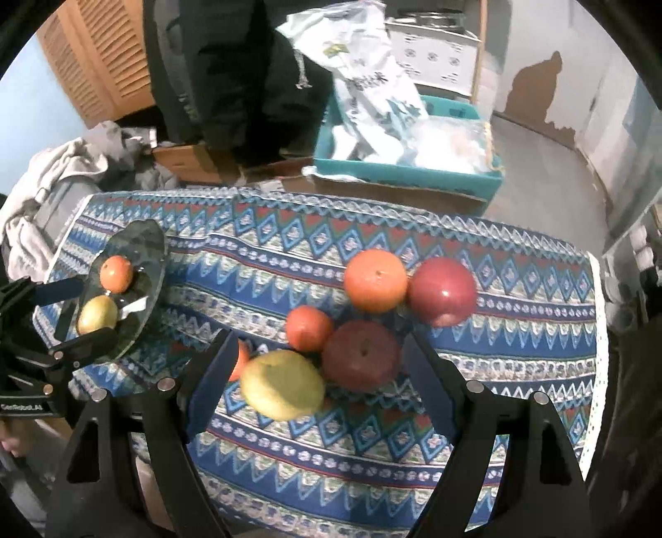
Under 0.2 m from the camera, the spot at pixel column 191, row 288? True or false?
false
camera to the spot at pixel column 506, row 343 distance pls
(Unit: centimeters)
23 cm
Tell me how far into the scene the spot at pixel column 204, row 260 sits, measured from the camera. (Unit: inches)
12 in
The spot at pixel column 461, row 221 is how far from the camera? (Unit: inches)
11 in
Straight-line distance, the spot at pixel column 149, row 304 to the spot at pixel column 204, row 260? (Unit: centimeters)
12 cm
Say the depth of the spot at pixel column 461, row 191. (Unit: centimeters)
40 cm
